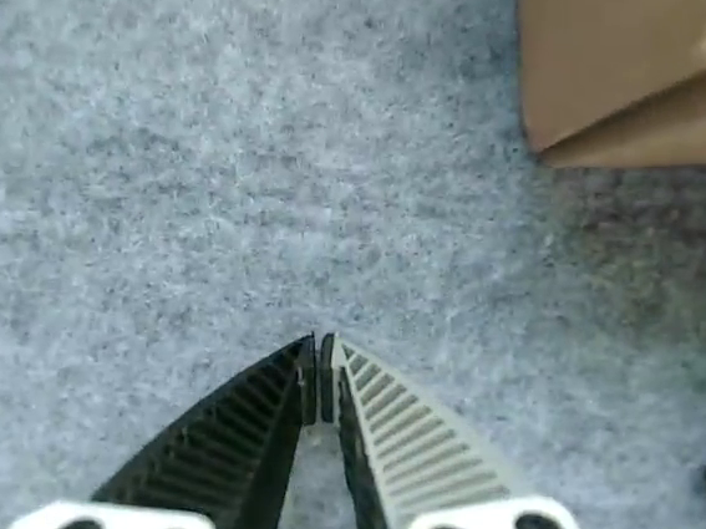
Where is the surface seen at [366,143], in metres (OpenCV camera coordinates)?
(0.003, -0.024, 0.111)

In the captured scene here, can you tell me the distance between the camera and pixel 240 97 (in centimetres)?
11.0

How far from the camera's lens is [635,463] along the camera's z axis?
11.8 centimetres

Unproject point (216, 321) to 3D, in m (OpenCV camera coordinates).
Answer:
(-0.028, 0.012, 0.116)

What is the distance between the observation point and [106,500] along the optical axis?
78mm

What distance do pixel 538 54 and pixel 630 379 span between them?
6.6 cm

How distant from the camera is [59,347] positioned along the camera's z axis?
11.7cm

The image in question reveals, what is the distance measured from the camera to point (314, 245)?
0.373 ft

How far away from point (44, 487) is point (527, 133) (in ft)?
0.41

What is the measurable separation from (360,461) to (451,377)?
0.100ft

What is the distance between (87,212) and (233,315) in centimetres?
3.6

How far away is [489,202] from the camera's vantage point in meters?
0.11

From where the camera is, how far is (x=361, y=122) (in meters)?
0.11

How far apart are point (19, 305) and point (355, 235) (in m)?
0.07

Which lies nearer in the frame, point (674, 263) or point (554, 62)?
point (554, 62)

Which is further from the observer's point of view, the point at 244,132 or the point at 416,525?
the point at 244,132

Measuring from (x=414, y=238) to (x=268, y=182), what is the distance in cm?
3.1

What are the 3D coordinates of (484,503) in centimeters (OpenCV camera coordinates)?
(1.8, 3.2, 7.8)

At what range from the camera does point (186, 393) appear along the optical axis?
0.12m

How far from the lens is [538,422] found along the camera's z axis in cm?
11.7
